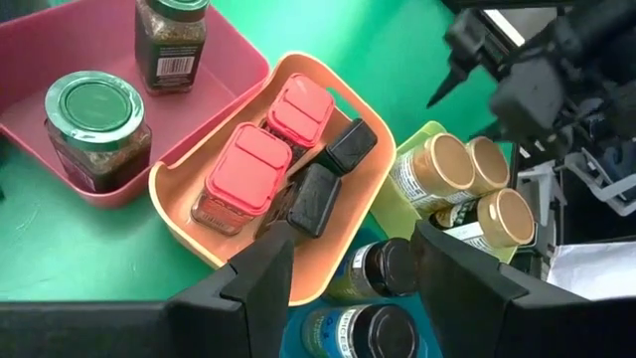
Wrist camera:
Left/right direction to push the pink tray at (74, 38) to the orange tray at (177, 178): right.
In order to be centred horizontally, the dark-lidded jar at (100, 134) would have to be shifted to the right.
Since the dark jar at (356, 331) won't move, the pink tray at (74, 38) must go to the right in the image to meet it.
Along the camera's depth axis, the dark-lidded jar at (100, 134) relative to the pink tray at (74, 38) is closer.
Vertical direction in the photo, the dark jar at (356, 331) to the orange tray at (177, 178): up.
The depth of the orange tray at (177, 178) relative to the dark-lidded jar at (100, 134), from the camera's perspective: farther.
Along the image's vertical axis, the pink tray at (74, 38) is displaced from the dark-lidded jar at (100, 134) in this direction: up.
